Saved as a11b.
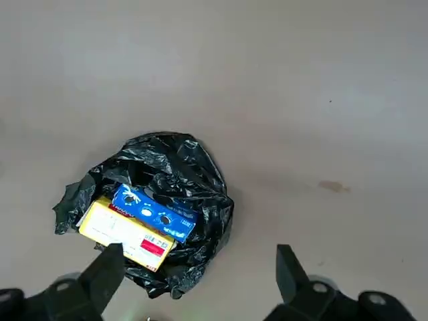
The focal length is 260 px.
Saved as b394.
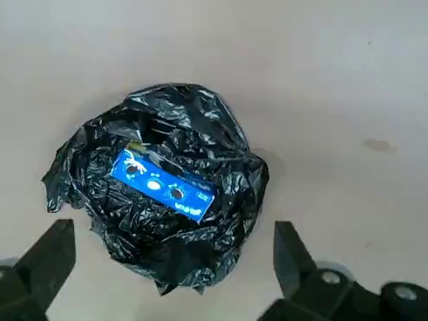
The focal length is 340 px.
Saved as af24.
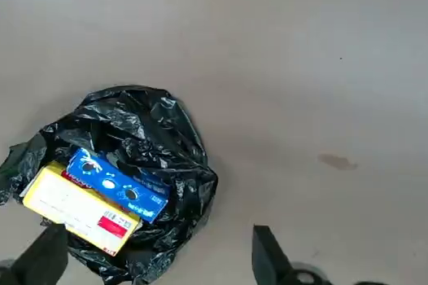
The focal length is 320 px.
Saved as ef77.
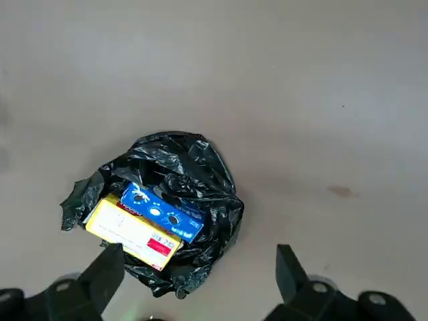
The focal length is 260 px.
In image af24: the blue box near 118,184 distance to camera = 54.2 centimeters
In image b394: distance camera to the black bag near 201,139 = 52.3 centimeters
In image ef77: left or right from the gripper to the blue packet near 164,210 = left
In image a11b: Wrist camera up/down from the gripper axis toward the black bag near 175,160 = up
